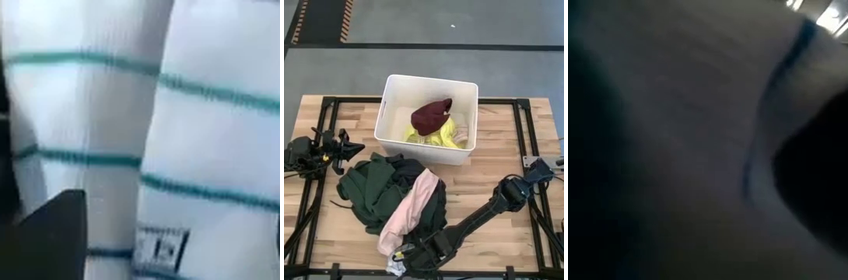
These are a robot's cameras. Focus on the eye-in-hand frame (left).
> What distance is there between the surface at (0,256) and the surface at (240,132), in centimetres? Digits only.
4.9
> How far from the camera would you say the surface at (111,172) is, in centimetres? Digits only.
10.9
> Please estimate how far the surface at (58,53) lies from the surface at (111,172). Answer in centimetres. Digits only.
2.5
> I want to know how far the surface at (240,132) is from the camera. Answer in centimetres. Digits only.
10.5
> What is the depth value of the surface at (58,53), in centimetres? Digits only.
10.7
> Give me the depth of the surface at (264,156). Answer in centimetres. Digits only.
10.5
> What is the direct line distance between the surface at (152,28) and the surface at (264,156), in centimetres? Digits only.
3.2
> I need to know: is the surface at (0,256) over 5.9 centimetres from the camera?
yes
